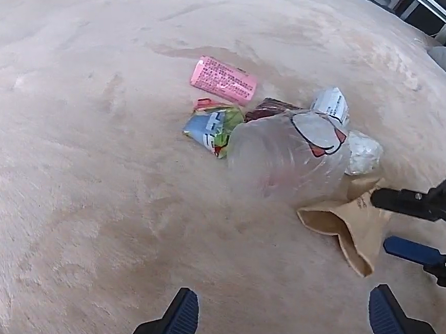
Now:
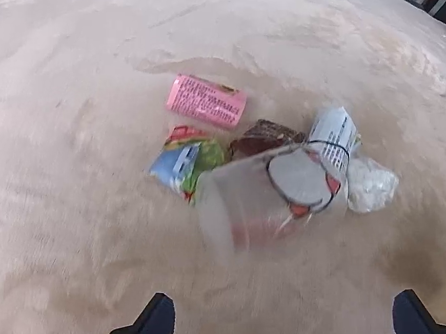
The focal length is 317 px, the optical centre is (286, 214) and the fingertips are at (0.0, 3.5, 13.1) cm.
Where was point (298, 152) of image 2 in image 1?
[311, 113]
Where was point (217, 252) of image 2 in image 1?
[248, 190]
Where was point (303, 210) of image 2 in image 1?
[320, 152]
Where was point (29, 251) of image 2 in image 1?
[76, 189]
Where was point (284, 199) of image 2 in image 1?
[307, 142]
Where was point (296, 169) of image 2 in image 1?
[312, 123]
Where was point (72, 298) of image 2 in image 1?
[120, 228]
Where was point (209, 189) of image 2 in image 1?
[245, 136]
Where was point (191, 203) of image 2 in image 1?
[221, 156]
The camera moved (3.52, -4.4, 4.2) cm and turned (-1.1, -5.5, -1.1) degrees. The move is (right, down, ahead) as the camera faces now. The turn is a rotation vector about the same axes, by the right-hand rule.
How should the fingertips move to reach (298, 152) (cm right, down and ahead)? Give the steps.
In image 1: (311, 113)
Lens distortion: small
With the camera's turn undone = (311, 113) rotated by (1.1, 5.5, 1.1) degrees = (344, 106)
Shift in x = 344 - 298 = 46 px
Pixels from centre = 344 - 286 = 58 px
Depth = (focal length · move right - pixels from centre · move ahead) / shift = (317 · 3.52 - 58 · 4.2) / 46 = (1115.84 - 243.6) / 46 = 872.24 / 46 = 19.0 cm
Right of the camera = (x - centre x) · depth / focal length = (298 - 286) · 19.0 / 317 = 0.7 cm
Down from the camera = (y - centre y) · depth / focal length = (152 - 214) · 19.0 / 317 = -3.7 cm
Offset = (right, down, depth) - fingertips = (0.7, -3.7, 19.0) - (0.0, 3.5, 13.1) = (0.7, -7.2, 5.9) cm
Is that point where the fingertips would close? no
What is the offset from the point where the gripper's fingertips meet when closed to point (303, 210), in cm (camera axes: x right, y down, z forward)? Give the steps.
In image 1: (320, 152)
Lens distortion: small
With the camera's turn undone = (320, 152) rotated by (1.1, 5.5, 1.1) degrees = (353, 146)
Shift in y = 146 - 210 = -64 px
Pixels from centre = 146 - 214 = -68 px
Depth = (focal length · move down - pixels from centre · move ahead) / shift = (317 · (-4.4) - (-68) · 4.2) / (-64) = (-1394.8 - (-285.6)) / (-64) = -1109.2 / (-64) = 17.3 cm
Right of the camera = (x - centre x) · depth / focal length = (303 - 286) · 17.3 / 317 = 0.9 cm
Down from the camera = (y - centre y) · depth / focal length = (210 - 214) · 17.3 / 317 = -0.2 cm
Offset = (right, down, depth) - fingertips = (0.9, -0.2, 17.3) - (0.0, 3.5, 13.1) = (0.9, -3.7, 4.2) cm
Is that point where the fingertips would close? no
